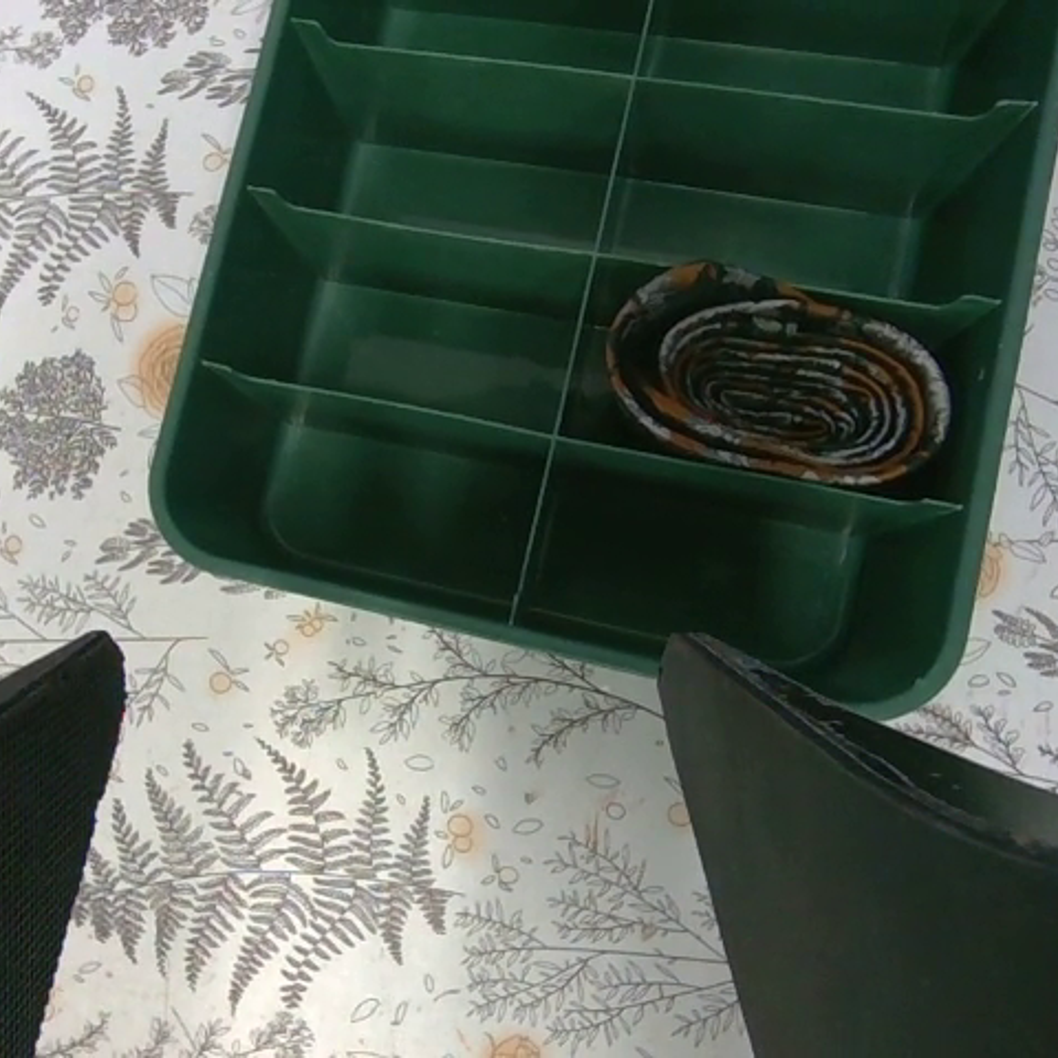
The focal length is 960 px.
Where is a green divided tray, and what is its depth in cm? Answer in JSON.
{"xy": [503, 153], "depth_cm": 36.6}
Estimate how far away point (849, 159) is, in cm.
31.7
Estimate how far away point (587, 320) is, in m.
0.31
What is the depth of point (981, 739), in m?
0.32
